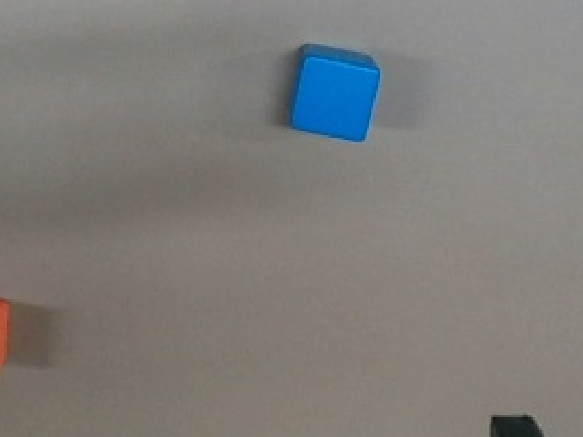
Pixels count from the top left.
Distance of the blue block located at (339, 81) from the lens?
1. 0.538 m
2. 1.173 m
1

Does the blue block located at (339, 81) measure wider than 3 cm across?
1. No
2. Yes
2

